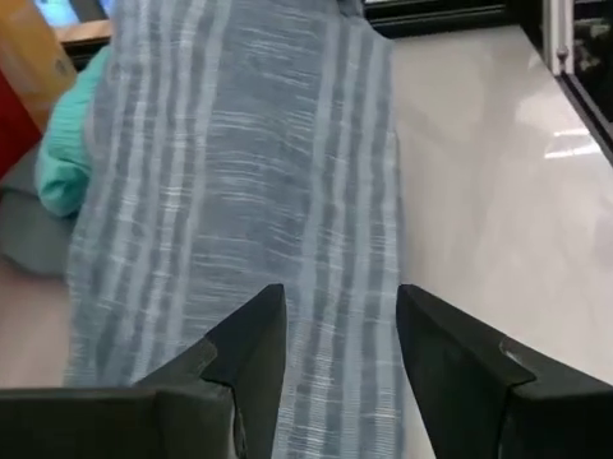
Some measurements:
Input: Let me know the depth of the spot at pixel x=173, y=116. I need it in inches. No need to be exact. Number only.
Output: 10
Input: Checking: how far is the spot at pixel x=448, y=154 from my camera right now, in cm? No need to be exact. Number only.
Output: 36
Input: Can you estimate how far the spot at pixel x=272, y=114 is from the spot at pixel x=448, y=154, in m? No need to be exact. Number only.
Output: 0.19
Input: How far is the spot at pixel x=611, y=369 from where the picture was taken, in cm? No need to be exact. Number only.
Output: 23
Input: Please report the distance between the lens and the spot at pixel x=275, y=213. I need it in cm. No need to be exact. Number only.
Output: 23
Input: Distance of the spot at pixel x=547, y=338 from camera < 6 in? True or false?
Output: False
